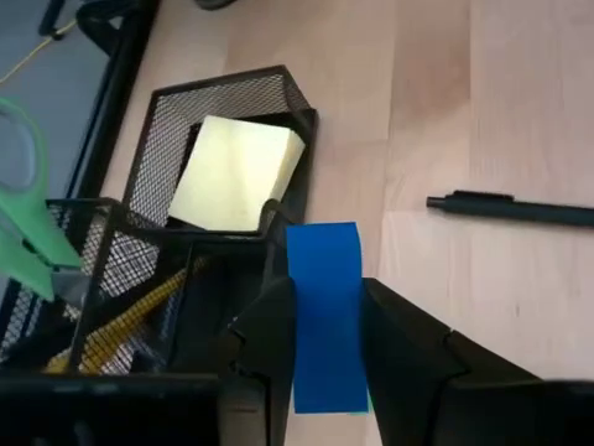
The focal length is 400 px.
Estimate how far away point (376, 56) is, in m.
0.28
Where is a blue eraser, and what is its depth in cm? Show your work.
Position in the image: (323, 268)
Edges: (322, 224), (331, 413)
Span in the image = √((331 - 322)² + (413 - 224)²) = 189 px
True span ≈ 5.2 cm
Depth = focal length × true span / span in the image = 400 × 5.2 / 189 = 11.0 cm
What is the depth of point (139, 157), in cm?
26.8
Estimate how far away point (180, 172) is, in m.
0.30
